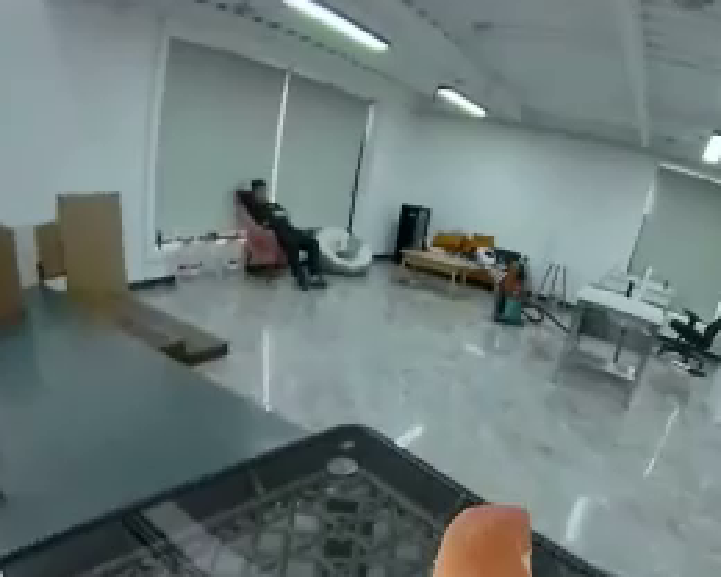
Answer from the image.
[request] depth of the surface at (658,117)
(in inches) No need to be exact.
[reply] Close to 158in.
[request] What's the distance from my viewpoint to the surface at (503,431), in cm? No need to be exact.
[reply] Roughly 239cm.
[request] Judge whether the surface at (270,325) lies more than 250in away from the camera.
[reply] No.
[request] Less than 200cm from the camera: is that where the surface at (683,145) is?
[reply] No.
